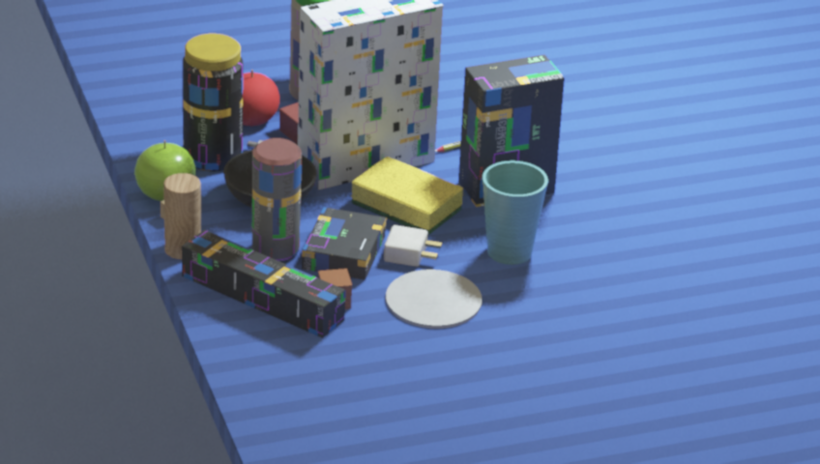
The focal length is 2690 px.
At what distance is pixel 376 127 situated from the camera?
10.153ft

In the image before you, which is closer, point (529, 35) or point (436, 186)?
point (436, 186)

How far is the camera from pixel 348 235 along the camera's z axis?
298.1 centimetres

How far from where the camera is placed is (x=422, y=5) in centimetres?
304.3

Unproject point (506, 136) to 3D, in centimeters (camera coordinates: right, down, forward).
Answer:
(10.9, -10.8, 304.7)

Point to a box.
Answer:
[367,85]

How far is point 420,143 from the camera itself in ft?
10.297

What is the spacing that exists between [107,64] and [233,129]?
29.1cm

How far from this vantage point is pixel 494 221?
9.726 ft

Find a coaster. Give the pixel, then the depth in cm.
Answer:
(433,299), 292.6 cm

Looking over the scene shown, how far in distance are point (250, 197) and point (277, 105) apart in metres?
0.208

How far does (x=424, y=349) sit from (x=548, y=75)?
0.377 meters

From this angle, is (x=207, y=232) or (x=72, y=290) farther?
(x=72, y=290)

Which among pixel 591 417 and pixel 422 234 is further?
pixel 422 234

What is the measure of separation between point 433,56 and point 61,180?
1461 mm

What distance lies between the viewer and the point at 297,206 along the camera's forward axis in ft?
9.676

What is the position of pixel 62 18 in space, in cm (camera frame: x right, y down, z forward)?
(-44.1, -27.0, 341.0)

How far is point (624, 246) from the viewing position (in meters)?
3.032

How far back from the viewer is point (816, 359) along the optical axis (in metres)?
2.870
